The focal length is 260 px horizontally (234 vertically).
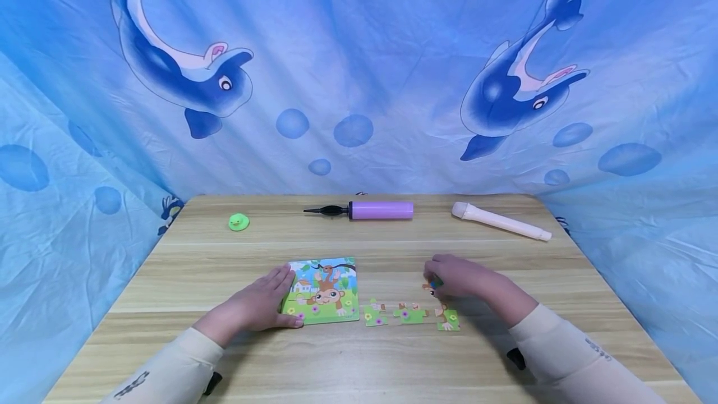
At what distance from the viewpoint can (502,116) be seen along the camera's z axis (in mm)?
535

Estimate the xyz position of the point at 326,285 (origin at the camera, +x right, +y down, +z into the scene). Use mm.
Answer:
(-79, 193, 539)

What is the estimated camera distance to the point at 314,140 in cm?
59.8

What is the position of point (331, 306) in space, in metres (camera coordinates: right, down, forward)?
(-0.066, 0.226, 0.506)

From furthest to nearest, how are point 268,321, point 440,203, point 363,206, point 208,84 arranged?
point 440,203, point 363,206, point 208,84, point 268,321

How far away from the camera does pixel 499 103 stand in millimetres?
510

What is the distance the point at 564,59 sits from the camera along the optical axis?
18.01 inches

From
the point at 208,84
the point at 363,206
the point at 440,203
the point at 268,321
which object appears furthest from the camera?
the point at 440,203

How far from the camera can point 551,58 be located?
45.2 cm

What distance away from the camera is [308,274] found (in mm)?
556

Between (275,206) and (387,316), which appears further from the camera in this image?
(275,206)

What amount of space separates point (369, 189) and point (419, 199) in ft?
0.492

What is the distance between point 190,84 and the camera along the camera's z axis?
0.487 m

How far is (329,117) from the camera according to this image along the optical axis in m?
0.555

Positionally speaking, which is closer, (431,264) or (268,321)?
(268,321)

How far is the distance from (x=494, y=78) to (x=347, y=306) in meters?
0.542

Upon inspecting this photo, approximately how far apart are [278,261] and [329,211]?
7.22 inches

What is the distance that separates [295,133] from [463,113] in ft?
1.171

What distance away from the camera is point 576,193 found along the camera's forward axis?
0.629 metres

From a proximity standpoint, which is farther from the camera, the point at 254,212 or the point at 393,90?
the point at 254,212

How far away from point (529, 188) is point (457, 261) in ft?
1.400

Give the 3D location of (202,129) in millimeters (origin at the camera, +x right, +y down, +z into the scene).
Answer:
(-357, -176, 572)

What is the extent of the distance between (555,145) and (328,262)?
601mm
